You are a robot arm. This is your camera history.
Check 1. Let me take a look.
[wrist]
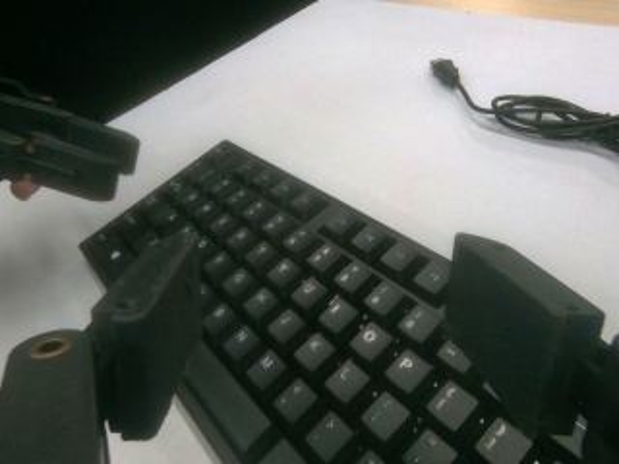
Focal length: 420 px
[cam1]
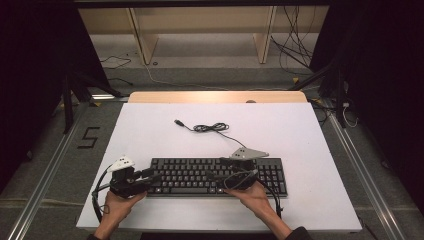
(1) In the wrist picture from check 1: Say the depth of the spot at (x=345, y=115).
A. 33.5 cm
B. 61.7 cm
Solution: A
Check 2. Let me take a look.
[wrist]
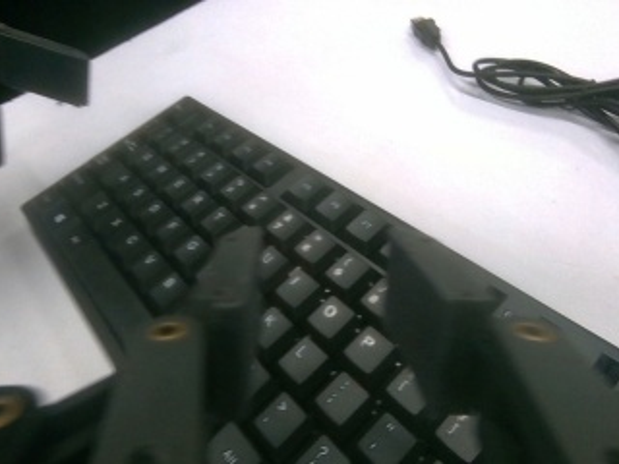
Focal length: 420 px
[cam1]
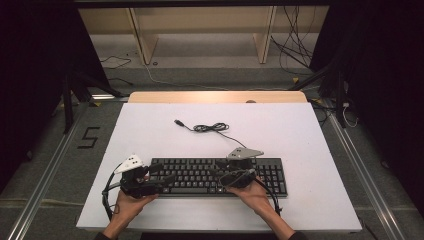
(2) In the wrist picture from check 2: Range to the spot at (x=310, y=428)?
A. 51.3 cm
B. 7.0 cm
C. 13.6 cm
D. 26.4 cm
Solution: C
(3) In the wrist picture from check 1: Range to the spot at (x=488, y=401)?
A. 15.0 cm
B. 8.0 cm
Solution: A
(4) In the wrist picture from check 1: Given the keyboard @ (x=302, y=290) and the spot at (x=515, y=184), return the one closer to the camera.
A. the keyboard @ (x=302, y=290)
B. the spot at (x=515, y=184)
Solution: A
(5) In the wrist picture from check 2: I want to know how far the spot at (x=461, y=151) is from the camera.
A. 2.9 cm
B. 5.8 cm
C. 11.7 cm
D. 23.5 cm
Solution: D
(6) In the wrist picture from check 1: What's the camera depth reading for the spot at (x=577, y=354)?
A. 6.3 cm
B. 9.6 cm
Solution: A
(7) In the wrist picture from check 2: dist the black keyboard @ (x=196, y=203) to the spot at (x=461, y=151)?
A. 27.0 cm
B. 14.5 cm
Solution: B
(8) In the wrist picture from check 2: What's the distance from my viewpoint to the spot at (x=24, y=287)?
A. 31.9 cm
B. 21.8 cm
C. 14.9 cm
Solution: B
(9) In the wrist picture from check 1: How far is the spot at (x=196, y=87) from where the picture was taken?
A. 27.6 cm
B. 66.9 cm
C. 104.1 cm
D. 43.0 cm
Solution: D
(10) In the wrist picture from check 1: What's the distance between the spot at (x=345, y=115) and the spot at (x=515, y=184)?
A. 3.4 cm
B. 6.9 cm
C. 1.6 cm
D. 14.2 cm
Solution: D
